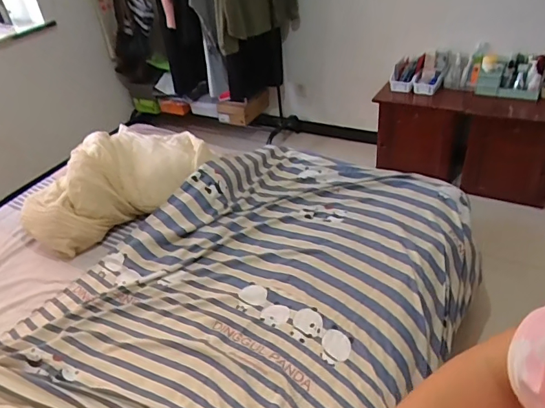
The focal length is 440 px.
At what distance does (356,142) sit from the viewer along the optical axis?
8.736 ft

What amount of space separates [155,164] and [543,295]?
168.3 centimetres

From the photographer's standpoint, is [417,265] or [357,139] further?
[357,139]

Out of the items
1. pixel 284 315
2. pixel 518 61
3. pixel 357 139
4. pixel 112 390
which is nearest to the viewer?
pixel 112 390

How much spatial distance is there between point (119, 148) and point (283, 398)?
1148mm

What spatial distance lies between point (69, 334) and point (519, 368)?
120.6 cm

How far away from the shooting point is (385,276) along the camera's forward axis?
1328mm

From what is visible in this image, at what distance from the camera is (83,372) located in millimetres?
1165

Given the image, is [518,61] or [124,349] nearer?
[124,349]

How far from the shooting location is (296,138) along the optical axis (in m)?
2.71

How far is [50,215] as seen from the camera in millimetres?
1515

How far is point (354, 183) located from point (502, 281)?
2.693 feet

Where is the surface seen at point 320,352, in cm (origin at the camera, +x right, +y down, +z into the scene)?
(12.6, 39.0, 115.8)

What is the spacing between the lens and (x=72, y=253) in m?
1.56

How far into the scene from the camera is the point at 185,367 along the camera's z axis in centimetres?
116.0

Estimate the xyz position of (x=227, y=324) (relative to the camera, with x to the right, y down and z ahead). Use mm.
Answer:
(-126, 341, 1247)

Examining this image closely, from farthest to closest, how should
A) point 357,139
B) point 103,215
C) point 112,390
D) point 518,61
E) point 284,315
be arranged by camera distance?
point 357,139, point 518,61, point 103,215, point 284,315, point 112,390

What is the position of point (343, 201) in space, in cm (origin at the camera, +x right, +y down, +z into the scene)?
(26.1, -1.1, 161.8)

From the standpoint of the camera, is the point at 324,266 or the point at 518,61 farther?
the point at 518,61

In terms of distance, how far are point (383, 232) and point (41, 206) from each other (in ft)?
4.02

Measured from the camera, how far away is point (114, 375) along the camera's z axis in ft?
3.79

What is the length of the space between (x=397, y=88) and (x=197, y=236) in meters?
1.17

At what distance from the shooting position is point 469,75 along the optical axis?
1.95 m
